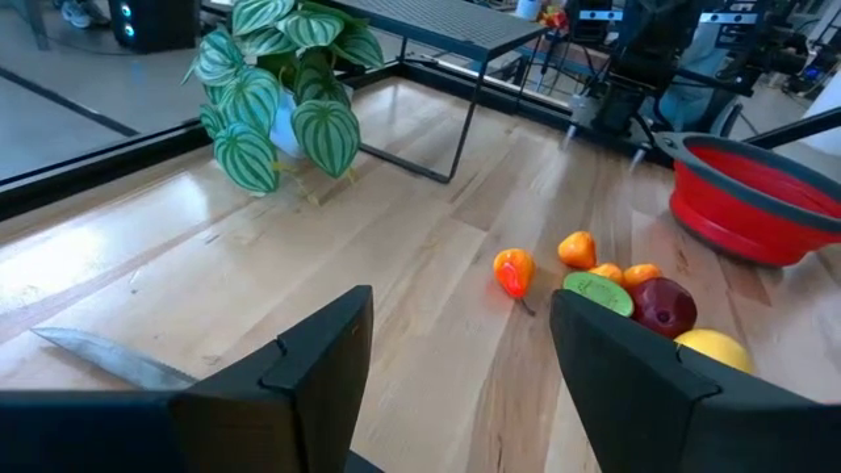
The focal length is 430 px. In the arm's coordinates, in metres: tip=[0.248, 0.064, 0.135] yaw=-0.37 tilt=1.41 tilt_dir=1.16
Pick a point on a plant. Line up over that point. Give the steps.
Plant: at (291, 40)
Where the gripper would land: below the picture
Gap right in the picture ~ -0.125 m
Gap up in the picture ~ 0.296 m
Picture right, in the arm's axes = (cos(yaw), sin(yaw)) = (cos(-0.37), sin(-0.37)) = (0.932, -0.362)
Picture up, in the arm's axes = (-sin(yaw), cos(yaw)) = (0.362, 0.932)
Move = gap right * picture right + gap up * picture up = -0.125 * (0.932, -0.362) + 0.296 * (0.362, 0.932) = (-0.009, 0.321) m
Target = tip + move = (0.248, 0.064) + (-0.009, 0.321) = (0.239, 0.385) m
Distance to move = sqrt((-0.009)**2 + 0.321**2) = 0.321 m
Lined up to begin with (within 0.02 m)? 0.321 >= 0.02, so no
